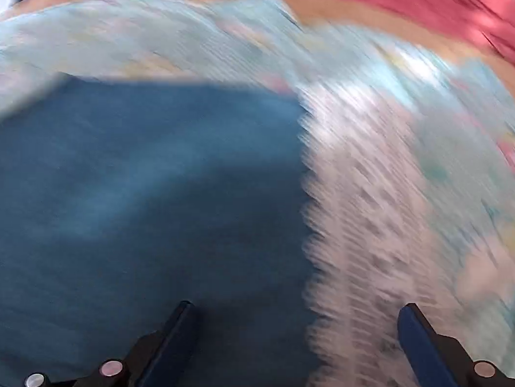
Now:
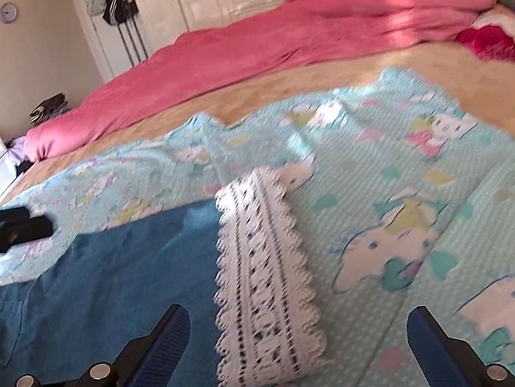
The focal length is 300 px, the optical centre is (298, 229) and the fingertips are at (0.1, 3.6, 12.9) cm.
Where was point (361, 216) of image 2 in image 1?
[475, 212]
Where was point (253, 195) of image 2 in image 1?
[368, 117]
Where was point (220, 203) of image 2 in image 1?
[306, 103]
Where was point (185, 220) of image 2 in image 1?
[246, 105]
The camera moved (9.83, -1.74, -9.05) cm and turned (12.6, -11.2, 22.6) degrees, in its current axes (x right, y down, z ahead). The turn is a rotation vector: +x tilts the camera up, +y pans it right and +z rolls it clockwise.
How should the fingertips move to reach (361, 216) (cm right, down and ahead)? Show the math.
Match in image 1: (475, 212)
Lens distortion: too large to triangulate
Depth by eye ≈ 25.3 cm
Right of the camera = (x - centre x) * depth / focal length = (361 - 298) * 25.3 / 300 = 5.3 cm
Down from the camera = (y - centre y) * depth / focal length = (216 - 229) * 25.3 / 300 = -1.1 cm
Offset = (right, down, depth) - fingertips = (5.3, -1.1, 25.3) - (0.1, 3.6, 12.9) = (5.2, -4.7, 12.4) cm
Between the fingers? no
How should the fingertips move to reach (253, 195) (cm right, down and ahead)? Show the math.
Match in image 1: (368, 117)
Lens distortion: small
Corrected for the turn = (368, 117) rotated by (-12.6, 11.2, -22.6) degrees = (389, 153)
Shift in x = 389 - 253 = 136 px
Pixels from centre = 389 - 298 = 91 px
Depth = (focal length * move right - pixels from centre * move ahead) / shift = (300 * 9.83 - 91 * (-9.05)) / 136 = (2949 - (-823.55)) / 136 = 3772.55 / 136 = 27.7 cm
Right of the camera = (x - centre x) * depth / focal length = (253 - 298) * 27.7 / 300 = -4.2 cm
Down from the camera = (y - centre y) * depth / focal length = (195 - 229) * 27.7 / 300 = -3.1 cm
Offset = (right, down, depth) - fingertips = (-4.2, -3.1, 27.7) - (0.1, 3.6, 12.9) = (-4.3, -6.7, 14.8) cm
Between the fingers? no
